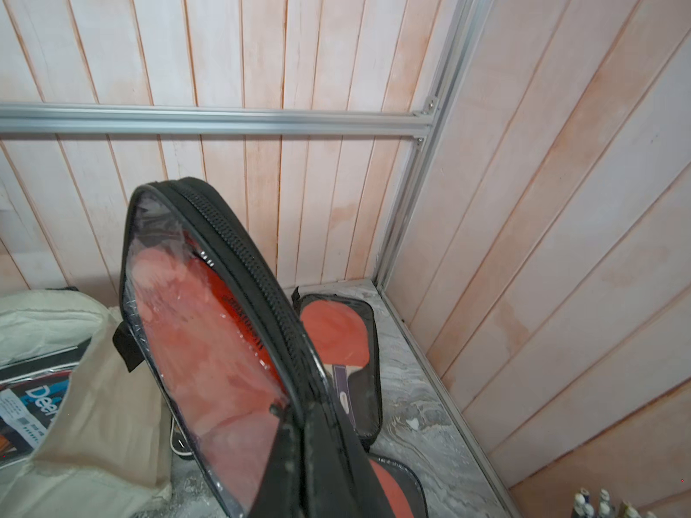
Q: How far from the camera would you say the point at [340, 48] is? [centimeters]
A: 46.0
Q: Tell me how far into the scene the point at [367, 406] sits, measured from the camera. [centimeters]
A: 52.1
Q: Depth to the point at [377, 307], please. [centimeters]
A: 74.1
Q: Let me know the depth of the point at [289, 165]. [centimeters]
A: 54.3
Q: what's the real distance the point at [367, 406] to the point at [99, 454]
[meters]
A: 0.387
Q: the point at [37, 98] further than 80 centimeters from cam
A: No
